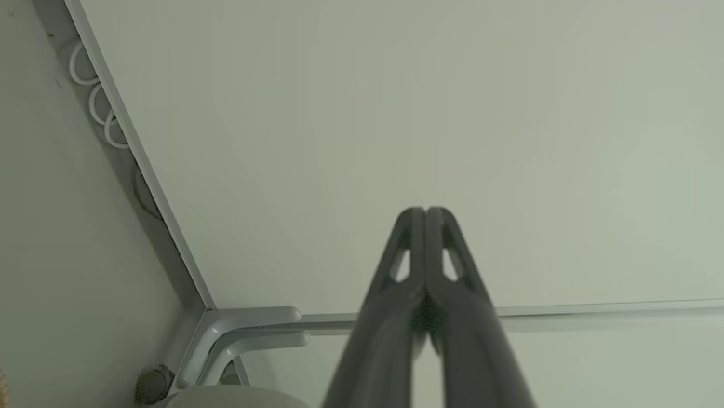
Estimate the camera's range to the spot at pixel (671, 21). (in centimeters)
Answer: 52.2
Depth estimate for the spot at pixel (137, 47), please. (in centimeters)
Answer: 64.8
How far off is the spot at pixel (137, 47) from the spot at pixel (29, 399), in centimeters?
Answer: 47.0
